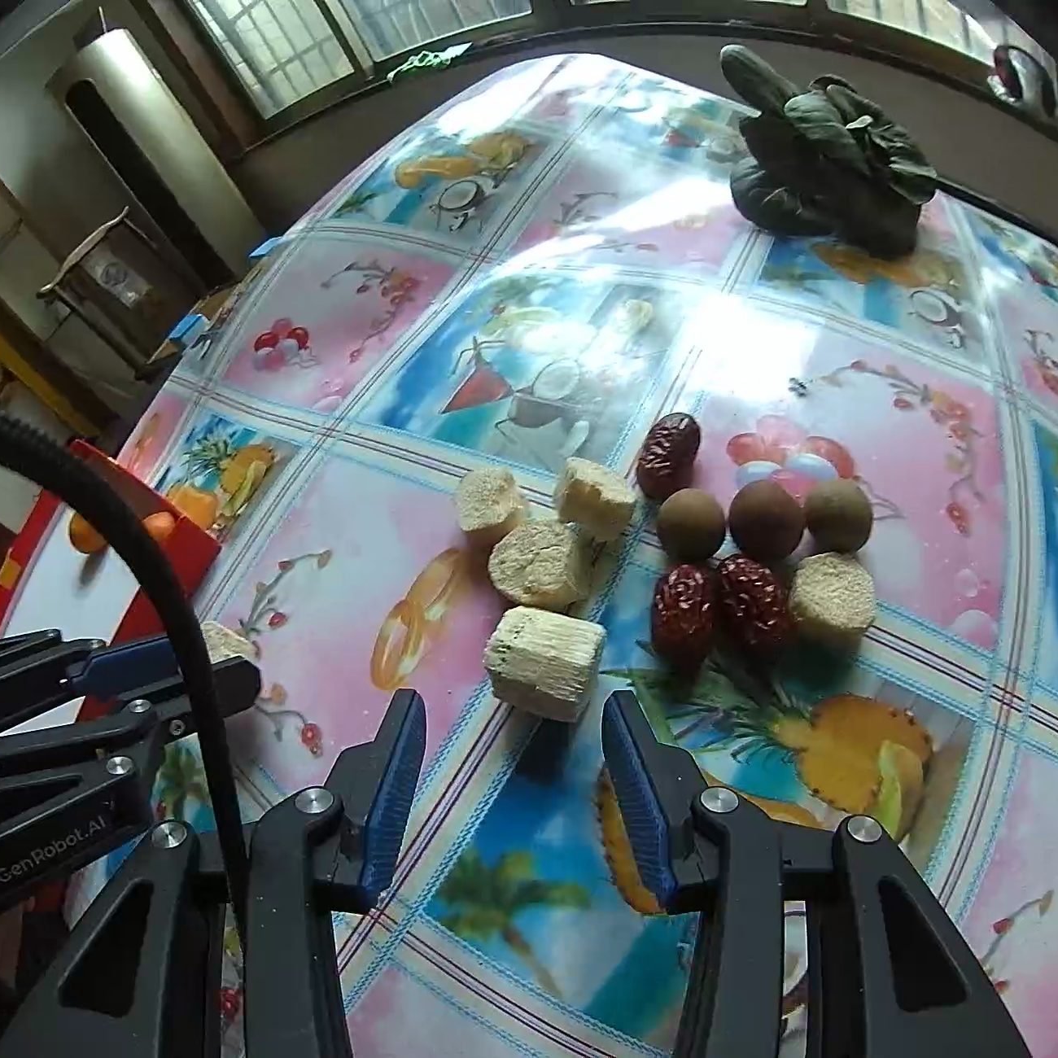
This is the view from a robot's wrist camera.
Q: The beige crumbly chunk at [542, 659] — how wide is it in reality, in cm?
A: 2.9
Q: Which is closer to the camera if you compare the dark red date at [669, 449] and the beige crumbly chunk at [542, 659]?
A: beige crumbly chunk
